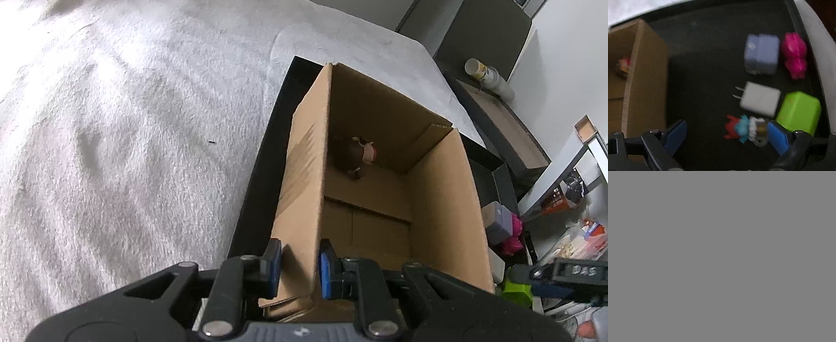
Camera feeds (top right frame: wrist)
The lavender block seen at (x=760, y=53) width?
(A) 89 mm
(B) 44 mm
(B)
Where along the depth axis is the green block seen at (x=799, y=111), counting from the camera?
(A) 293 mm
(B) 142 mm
(B)
